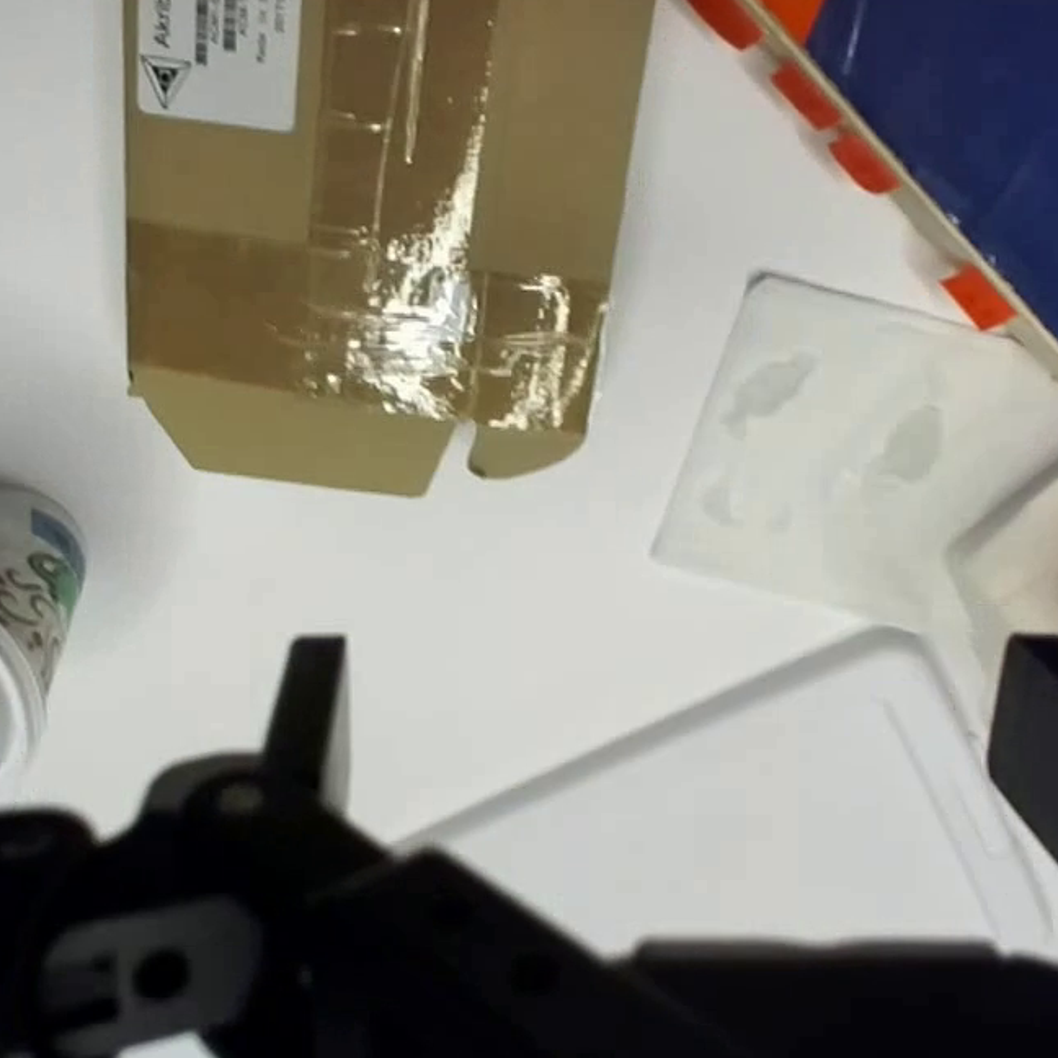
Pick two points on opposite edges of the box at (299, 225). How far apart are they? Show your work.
Physical size ≈ 16.3 cm
Endpoints: (124, 225), (619, 225)
Size in the image = 619 - 124 = 495 px
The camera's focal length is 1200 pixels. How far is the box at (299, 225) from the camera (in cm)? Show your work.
Depth = focal length · physical size / size in the image = 1200 · 16.3 / 495 = 39.5 cm
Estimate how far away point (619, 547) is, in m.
0.506
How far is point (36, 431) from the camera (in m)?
0.485
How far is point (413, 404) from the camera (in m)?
0.408
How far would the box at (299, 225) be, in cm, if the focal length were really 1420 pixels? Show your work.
Depth = focal length · physical size / size in the image = 1420 · 16.3 / 495 = 46.8 cm
